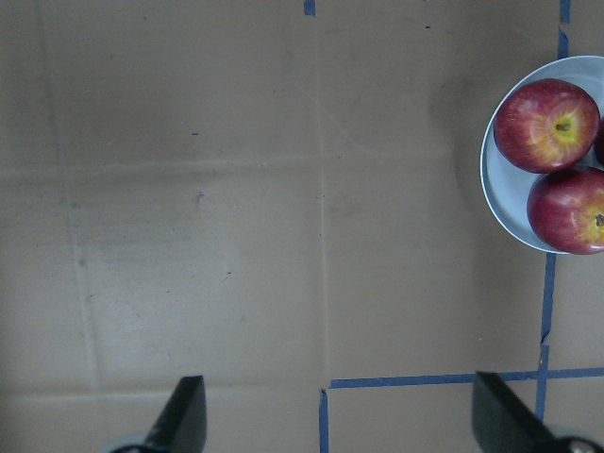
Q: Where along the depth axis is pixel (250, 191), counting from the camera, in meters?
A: ~0.431m
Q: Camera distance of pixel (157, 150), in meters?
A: ~0.423m
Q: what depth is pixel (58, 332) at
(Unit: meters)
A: ~0.457m
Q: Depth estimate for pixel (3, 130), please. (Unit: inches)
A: ~16.5in
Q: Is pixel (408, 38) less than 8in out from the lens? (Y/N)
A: N
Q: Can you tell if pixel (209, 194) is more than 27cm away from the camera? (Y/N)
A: Y
